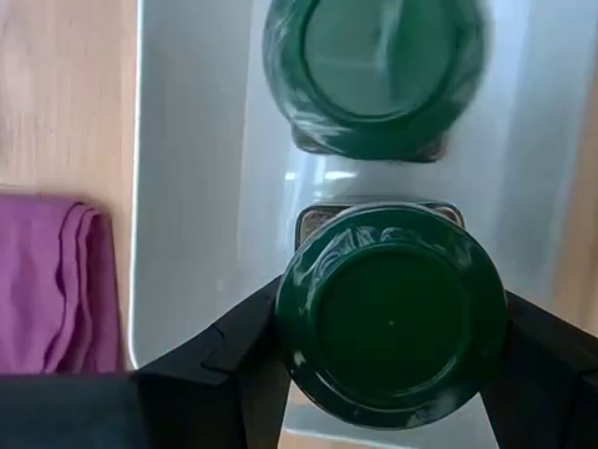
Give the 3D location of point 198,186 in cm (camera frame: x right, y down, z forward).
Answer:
(-3.9, -1.5, 16.3)

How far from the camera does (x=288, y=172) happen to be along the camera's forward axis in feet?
0.65

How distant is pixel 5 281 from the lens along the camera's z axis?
22.0cm

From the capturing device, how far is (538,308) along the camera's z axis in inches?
3.01

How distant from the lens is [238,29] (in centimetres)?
17.8

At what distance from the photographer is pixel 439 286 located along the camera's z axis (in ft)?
0.24

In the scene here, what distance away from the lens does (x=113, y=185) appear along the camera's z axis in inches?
8.63

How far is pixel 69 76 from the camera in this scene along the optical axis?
0.22 meters

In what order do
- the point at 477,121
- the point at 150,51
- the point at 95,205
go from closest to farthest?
the point at 150,51 → the point at 477,121 → the point at 95,205

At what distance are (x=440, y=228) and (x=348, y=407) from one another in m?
0.04

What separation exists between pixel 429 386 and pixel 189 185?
115 mm

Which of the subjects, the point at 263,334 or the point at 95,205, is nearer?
the point at 263,334

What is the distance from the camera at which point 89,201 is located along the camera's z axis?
22.3 centimetres

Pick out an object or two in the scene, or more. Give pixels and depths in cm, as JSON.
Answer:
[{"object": "green-lidded spice jar", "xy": [394, 326], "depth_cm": 7.4}]

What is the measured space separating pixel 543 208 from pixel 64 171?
24.2 centimetres

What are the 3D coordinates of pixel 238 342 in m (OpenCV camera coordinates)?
(-0.010, 0.020, 0.070)

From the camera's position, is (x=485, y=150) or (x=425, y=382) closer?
(x=425, y=382)

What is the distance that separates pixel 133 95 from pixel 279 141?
3.10 inches
